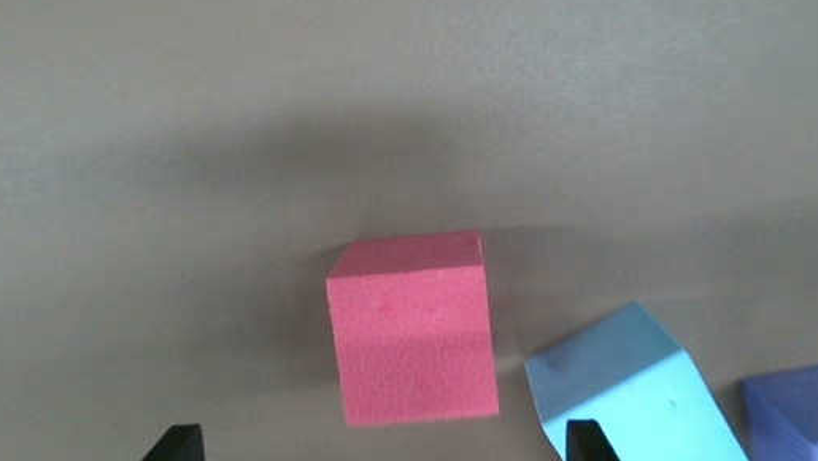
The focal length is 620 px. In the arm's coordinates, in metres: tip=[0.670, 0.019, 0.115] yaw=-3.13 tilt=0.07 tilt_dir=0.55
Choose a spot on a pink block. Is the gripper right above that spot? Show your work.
Pink block: at (407, 298)
Going straight down, the gripper lands at: (406, 341)
Error right in the image ~ 0.000 m
Error up in the image ~ 0.017 m
Image right, in the arm's axes = (cos(yaw), sin(yaw)) = (cos(-3.13), sin(-3.13)) = (-1.000, -0.012)
Image up, in the arm's axes = (-sin(yaw), cos(yaw)) = (0.012, -1.000)
Move = error right * image right + error up * image up = 0.000 * (-1.000, -0.012) + 0.017 * (0.012, -1.000) = (0.000, -0.017) m
Target = tip + move = (0.670, 0.019) + (0.000, -0.017) = (0.670, 0.002) m
Distance to move = sqrt(0.000**2 + (-0.017)**2) = 0.017 m
Lined up (within 0.02 m)? 0.017 < 0.02, so yes
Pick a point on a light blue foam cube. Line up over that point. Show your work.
Light blue foam cube: at (621, 374)
Going straight down, the gripper lands at: (406, 341)
Error right in the image ~ 0.082 m
Error up in the image ~ -0.016 m
Image right, in the arm's axes = (cos(yaw), sin(yaw)) = (cos(-3.13), sin(-3.13)) = (-1.000, -0.012)
Image up, in the arm's axes = (-sin(yaw), cos(yaw)) = (0.012, -1.000)
Move = error right * image right + error up * image up = 0.082 * (-1.000, -0.012) + (-0.016) * (0.012, -1.000) = (-0.082, 0.015) m
Target = tip + move = (0.670, 0.019) + (-0.082, 0.015) = (0.588, 0.034) m
Distance to move = sqrt((-0.082)**2 + 0.015**2) = 0.083 m
Already lined up (within 0.02 m)? 0.083 >= 0.02, so no
